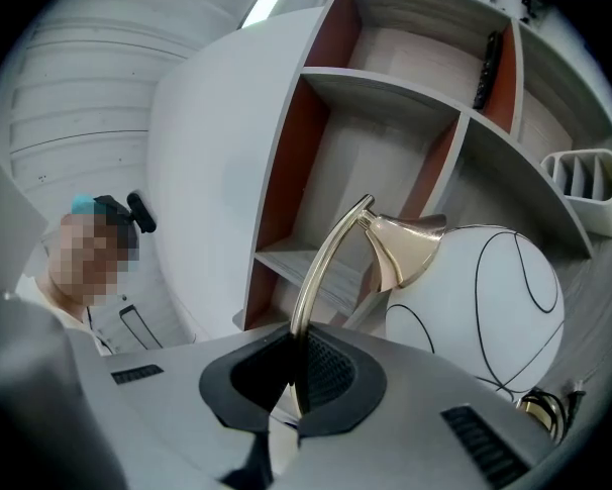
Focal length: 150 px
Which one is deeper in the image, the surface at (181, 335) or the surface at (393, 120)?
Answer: the surface at (181, 335)
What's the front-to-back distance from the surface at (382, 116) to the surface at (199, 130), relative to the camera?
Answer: around 0.252 m
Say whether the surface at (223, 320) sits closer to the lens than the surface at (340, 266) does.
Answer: no
